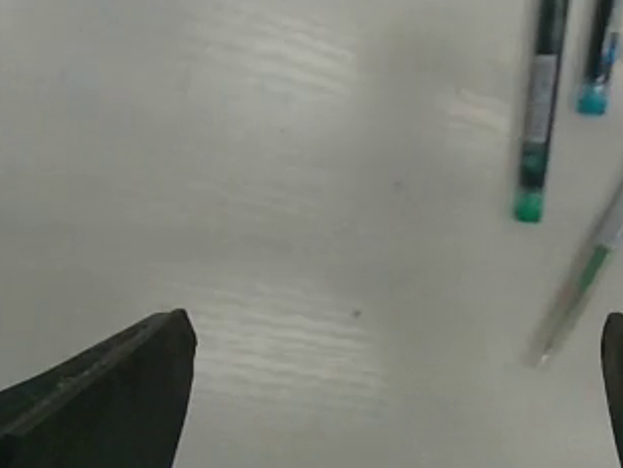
What's the z-distance of the surface at column 29, row 289 from the camera in centimeters?
22.2
distance from camera to the surface at column 81, row 273 in centimeters?
22.6
Range to the surface at column 303, row 172 in centimeters?
24.4
Checking: how far is the surface at column 593, row 33 from the surface at column 484, row 432 in centimeters?
15.2
Next, the distance between the surface at column 323, row 309 and the surface at column 414, row 97. Use centimeters.
7.4
Does the surface at column 323, row 309 fall at a range of less than 60 centimetres from the camera?
yes
